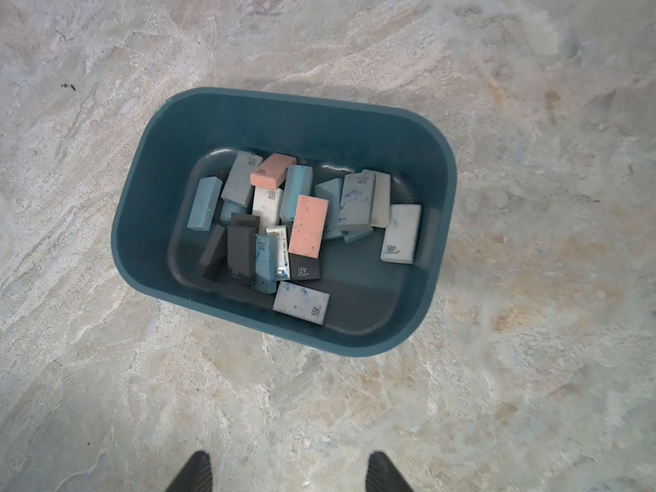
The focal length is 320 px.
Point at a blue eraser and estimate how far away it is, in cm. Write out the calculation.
Position in the image: (208, 185)
Edge pixels: (198, 229), (212, 176)
Span in the image = sqrt((212 - 198)^2 + (229 - 176)^2) = 55 px
True span: about 4.6 cm
Depth = focal length * true span / span in the image = 320 * 4.6 / 55 = 26.8 cm
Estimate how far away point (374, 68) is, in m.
0.306
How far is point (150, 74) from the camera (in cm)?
36.1
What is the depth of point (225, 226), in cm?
30.5
